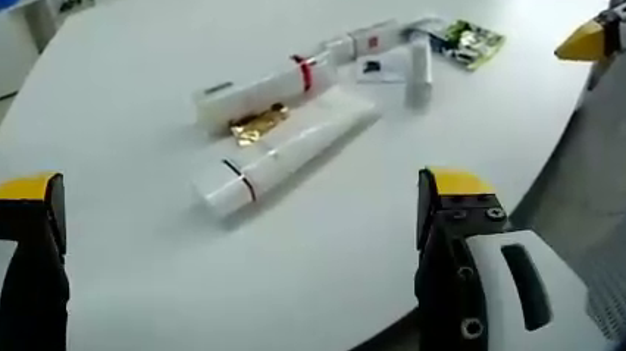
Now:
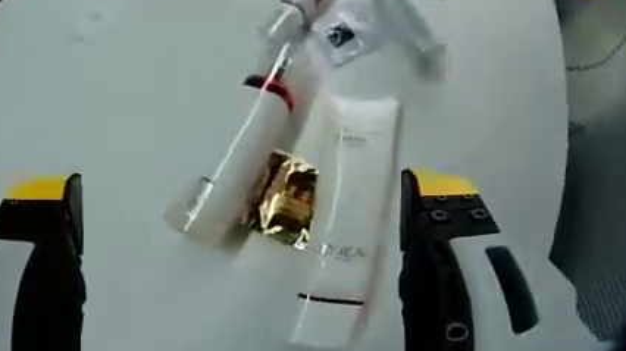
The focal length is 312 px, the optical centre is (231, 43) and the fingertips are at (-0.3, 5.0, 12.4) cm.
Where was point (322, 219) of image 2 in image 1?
[278, 138]
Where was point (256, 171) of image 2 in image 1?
[260, 102]
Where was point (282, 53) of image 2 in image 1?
[323, 55]
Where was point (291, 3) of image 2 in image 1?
[351, 37]
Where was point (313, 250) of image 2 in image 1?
[258, 146]
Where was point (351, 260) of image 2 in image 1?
[274, 160]
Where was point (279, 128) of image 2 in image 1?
[291, 93]
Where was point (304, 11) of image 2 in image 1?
[357, 45]
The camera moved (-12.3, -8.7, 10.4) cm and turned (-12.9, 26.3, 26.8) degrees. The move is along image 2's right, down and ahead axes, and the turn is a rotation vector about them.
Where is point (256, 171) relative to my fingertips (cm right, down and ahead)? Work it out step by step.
Match in image 1: (260, 102)
Lens distortion: small
With the camera's turn undone = (260, 102) rotated by (12.9, -26.3, -26.8) degrees = (125, 48)
Disparity in x = 125 - 256 = -131 px
Pixels from centre = 125 - 231 = -106 px
Depth = (focal length × move right - pixels from centre × move ahead) / disparity = (312 × (-12.3) - (-106) × 10.4) / (-131) = (-3837.6 - (-1102.4)) / (-131) = -2735.2 / (-131) = 20.9 cm
Right of the camera ≈ 1.7 cm
Down from the camera ≈ 9.1 cm
From the fingertips = (right, down, depth) - fingertips = (1.7, 9.1, 20.9) - (-0.3, 5.0, 12.4) = (2.0, 4.1, 8.5) cm
Between the fingers? no
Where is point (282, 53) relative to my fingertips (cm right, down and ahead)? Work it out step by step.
Match in image 1: (323, 55)
Lens distortion: small
With the camera's turn undone = (323, 55) rotated by (12.9, -26.3, -26.8) degrees = (161, -24)
Disparity in x = 161 - 282 = -121 px
Pixels from centre = 161 - 231 = -70 px
Depth = (focal length × move right - pixels from centre × move ahead) / disparity = (312 × (-12.3) - (-70) × 10.4) / (-121) = (-3837.6 - (-728)) / (-121) = -3109.6 / (-121) = 25.7 cm
Right of the camera = (x - centre x) × depth / focal length = (282 - 231) × 25.7 / 312 = 4.2 cm
Down from the camera = (y - centre y) × depth / focal length = (53 - 43) × 25.7 / 312 = 0.8 cm
From the fingertips = (right, down, depth) - fingertips = (4.2, 0.8, 25.7) - (-0.3, 5.0, 12.4) = (4.5, -4.2, 13.3) cm
Between the fingers? no
